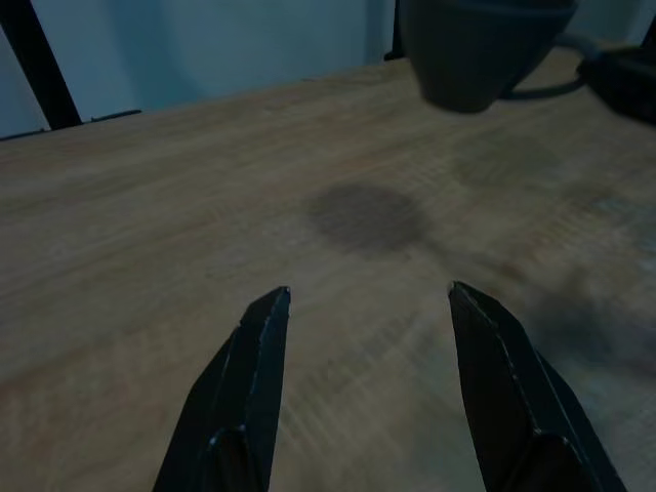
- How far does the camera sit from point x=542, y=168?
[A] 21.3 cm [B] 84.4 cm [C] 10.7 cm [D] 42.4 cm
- D
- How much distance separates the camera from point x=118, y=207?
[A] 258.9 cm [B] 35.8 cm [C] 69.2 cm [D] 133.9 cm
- B
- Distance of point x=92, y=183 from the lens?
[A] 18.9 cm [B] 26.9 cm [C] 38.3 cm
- C
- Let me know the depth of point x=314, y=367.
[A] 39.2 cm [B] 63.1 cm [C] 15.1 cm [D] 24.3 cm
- D
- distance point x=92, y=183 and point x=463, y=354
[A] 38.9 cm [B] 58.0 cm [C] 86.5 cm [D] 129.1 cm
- A
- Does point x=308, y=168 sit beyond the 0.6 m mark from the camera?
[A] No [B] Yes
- A
